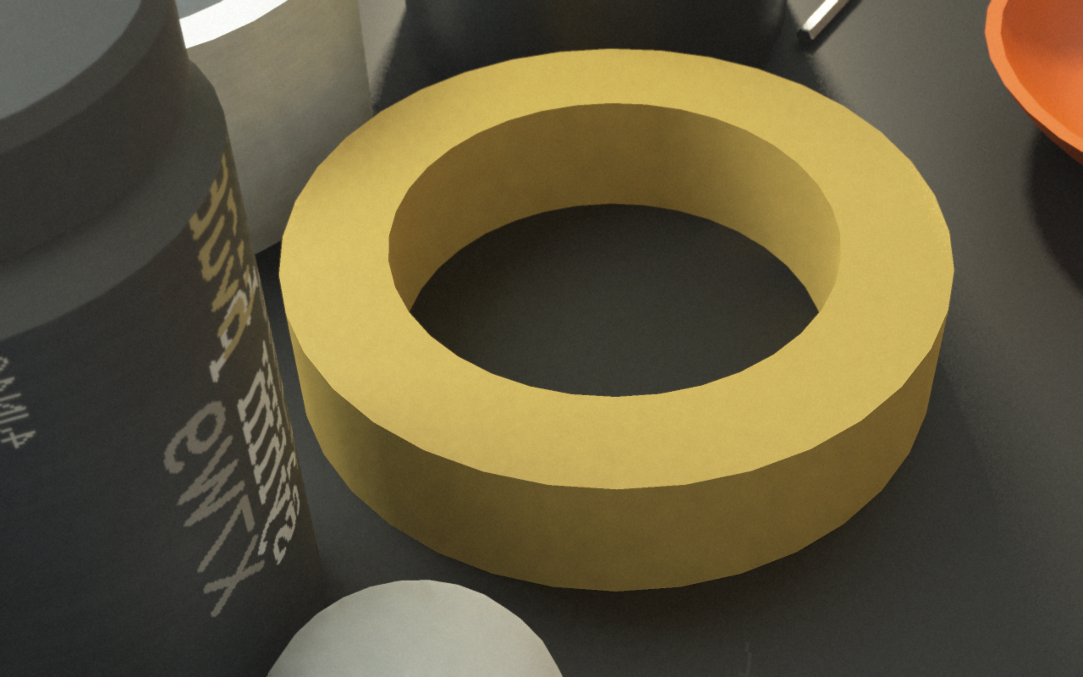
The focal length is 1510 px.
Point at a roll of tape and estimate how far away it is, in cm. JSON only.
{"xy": [624, 457], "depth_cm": 21.8}
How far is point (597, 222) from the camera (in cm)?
29.4
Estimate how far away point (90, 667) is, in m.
0.180
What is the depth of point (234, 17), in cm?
26.2
